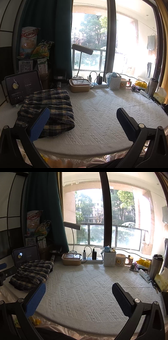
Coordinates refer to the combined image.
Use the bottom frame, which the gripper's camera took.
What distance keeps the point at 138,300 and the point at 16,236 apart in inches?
37.31

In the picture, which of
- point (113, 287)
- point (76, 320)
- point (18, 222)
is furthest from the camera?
point (18, 222)

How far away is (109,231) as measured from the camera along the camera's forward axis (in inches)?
25.90

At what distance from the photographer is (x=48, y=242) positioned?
0.703 meters

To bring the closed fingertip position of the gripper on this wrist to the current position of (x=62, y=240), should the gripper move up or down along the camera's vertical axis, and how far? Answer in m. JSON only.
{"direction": "up", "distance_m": 0.181}

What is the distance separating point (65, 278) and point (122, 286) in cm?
34.6

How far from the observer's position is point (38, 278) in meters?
0.355

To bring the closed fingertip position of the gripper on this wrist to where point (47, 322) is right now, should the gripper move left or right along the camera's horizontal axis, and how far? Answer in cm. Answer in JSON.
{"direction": "left", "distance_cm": 12.4}

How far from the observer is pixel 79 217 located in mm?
756

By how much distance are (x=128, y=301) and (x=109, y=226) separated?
67.6 cm

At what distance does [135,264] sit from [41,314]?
0.730m

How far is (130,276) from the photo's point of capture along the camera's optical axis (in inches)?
17.94

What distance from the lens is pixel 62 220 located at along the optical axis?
59.9cm

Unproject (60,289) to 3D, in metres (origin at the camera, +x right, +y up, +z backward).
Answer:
(-0.121, -0.176, -0.375)

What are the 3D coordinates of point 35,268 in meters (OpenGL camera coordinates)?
(-0.301, -0.078, -0.429)

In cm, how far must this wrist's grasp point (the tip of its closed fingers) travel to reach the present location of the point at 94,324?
21.4

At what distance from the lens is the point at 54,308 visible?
264mm

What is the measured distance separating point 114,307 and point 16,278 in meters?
0.569

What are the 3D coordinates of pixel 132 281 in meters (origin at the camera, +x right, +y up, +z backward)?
(0.303, -0.149, -0.412)

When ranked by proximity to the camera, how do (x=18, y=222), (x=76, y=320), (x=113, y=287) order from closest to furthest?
(x=113, y=287)
(x=76, y=320)
(x=18, y=222)

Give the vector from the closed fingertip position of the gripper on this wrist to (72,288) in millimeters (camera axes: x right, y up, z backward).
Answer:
(-51, -128, -261)

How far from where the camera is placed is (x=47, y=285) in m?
0.398

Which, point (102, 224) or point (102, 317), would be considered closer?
point (102, 317)

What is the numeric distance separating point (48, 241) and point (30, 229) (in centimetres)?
24.4

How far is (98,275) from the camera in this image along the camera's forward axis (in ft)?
1.656

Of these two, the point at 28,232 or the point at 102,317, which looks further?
the point at 28,232
